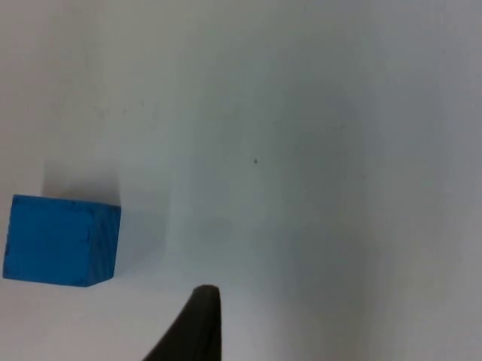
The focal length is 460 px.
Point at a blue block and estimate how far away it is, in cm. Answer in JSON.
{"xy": [61, 240], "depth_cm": 26.4}
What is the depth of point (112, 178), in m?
0.316
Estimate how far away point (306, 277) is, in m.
0.304
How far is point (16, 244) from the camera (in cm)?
26.5
